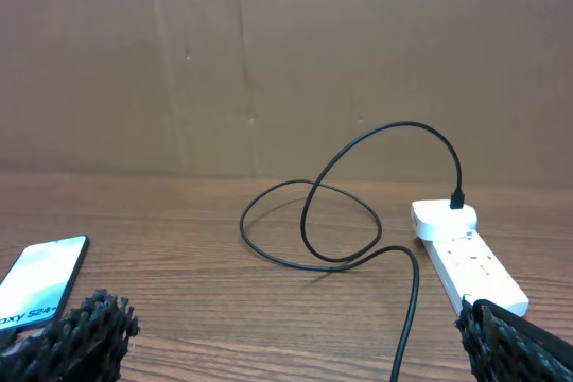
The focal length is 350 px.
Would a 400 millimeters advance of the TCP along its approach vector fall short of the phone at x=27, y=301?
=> no
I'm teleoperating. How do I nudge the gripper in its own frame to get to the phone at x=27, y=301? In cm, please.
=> 28.7 centimeters left, 18.3 centimeters down, 20.1 centimeters forward
